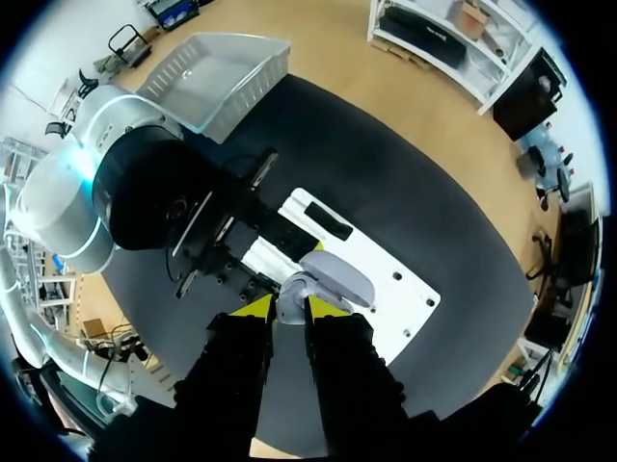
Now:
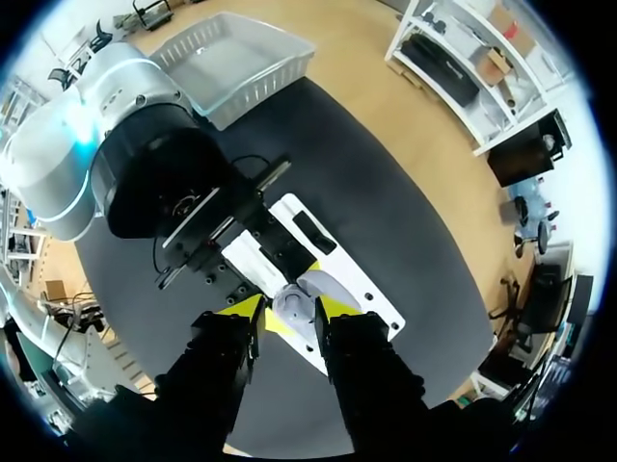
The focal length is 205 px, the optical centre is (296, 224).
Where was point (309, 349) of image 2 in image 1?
hidden
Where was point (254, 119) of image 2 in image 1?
[248, 126]
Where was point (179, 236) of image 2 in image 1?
[185, 243]
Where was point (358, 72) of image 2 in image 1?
[345, 59]
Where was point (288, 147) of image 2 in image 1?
[283, 143]
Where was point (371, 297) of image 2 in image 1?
[400, 277]
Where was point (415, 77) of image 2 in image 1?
[401, 50]
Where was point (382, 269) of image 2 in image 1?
[406, 247]
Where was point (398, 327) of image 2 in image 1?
[434, 303]
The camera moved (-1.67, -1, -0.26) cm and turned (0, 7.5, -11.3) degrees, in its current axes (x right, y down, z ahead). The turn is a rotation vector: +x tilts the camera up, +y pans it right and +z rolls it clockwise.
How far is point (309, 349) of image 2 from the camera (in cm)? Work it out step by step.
Same point in image 1: hidden, so can't triangulate
Estimated depth: about 27.5 cm
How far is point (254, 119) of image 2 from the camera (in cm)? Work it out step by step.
Same point in image 1: (248, 126)
Lens distortion: too large to triangulate
Estimated depth: about 32.2 cm
